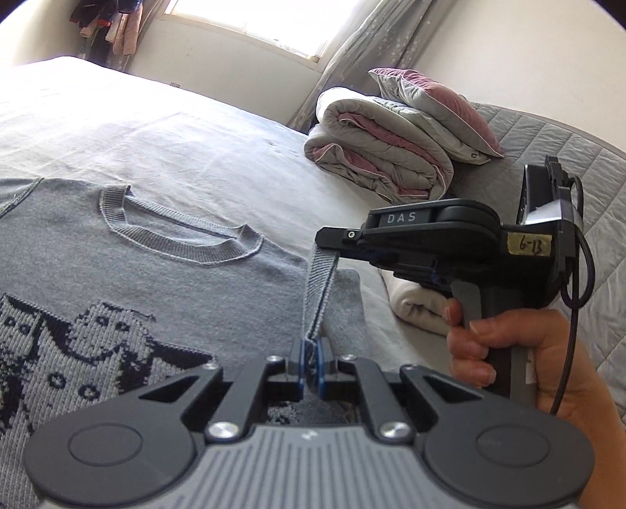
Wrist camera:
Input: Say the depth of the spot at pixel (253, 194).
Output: 447 millimetres
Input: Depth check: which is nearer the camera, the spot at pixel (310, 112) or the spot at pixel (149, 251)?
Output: The spot at pixel (149, 251)
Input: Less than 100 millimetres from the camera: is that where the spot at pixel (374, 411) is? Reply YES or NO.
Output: YES
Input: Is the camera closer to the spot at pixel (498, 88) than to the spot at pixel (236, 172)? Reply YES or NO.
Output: NO
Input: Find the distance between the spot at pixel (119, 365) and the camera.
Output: 145 millimetres
